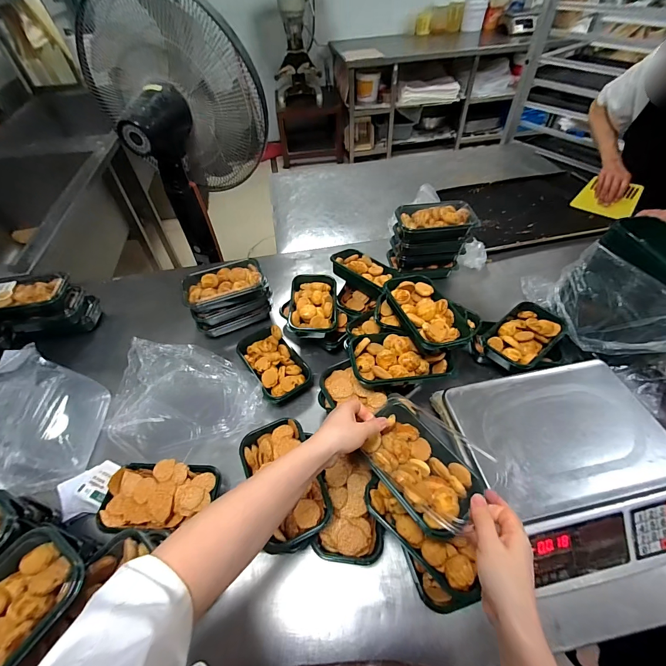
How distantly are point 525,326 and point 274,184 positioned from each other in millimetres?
1126

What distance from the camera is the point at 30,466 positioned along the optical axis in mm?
580

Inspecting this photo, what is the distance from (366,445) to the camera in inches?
20.50

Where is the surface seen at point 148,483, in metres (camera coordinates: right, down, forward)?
(-0.325, 0.264, 0.586)

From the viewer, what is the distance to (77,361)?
81.9 centimetres

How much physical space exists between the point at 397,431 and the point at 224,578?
1.037 feet

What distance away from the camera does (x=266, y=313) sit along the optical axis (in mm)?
874

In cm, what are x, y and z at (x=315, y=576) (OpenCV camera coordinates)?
(-2.7, 38.5, 52.5)

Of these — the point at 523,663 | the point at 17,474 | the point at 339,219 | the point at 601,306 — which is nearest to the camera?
the point at 523,663

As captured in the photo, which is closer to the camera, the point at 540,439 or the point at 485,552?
the point at 485,552

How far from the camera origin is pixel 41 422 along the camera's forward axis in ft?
2.039

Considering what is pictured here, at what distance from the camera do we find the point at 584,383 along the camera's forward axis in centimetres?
59.5

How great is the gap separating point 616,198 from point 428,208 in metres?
0.752

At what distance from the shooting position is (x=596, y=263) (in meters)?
0.657

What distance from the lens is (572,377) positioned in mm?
602

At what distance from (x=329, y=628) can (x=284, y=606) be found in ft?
0.239

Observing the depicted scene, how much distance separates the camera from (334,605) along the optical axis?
501mm

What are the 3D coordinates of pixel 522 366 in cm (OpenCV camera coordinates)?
(38.3, 6.8, 67.0)

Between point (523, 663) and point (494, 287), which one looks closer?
point (523, 663)

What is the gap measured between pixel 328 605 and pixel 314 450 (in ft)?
0.929

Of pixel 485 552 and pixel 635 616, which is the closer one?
pixel 485 552

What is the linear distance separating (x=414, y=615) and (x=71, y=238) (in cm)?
106.5

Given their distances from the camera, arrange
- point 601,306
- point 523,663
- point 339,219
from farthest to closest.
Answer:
point 339,219
point 601,306
point 523,663
